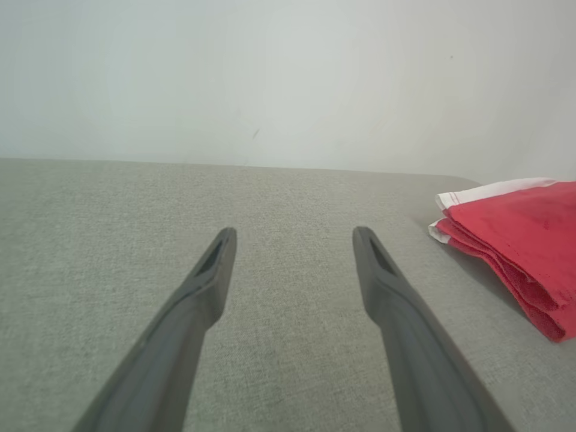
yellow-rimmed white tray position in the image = not in this picture
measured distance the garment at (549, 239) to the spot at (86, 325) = 379 millimeters
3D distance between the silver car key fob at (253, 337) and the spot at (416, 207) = not in the image
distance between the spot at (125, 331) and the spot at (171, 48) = 423 millimeters
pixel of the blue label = no blue label in this image
